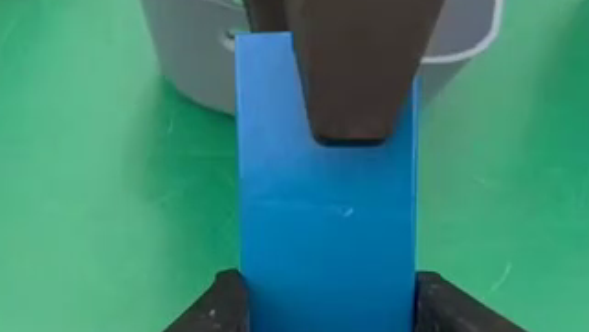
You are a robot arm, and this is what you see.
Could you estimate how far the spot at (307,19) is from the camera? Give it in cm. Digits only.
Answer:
8.1
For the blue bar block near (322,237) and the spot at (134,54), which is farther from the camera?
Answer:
spot at (134,54)
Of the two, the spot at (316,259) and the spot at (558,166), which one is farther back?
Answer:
spot at (558,166)
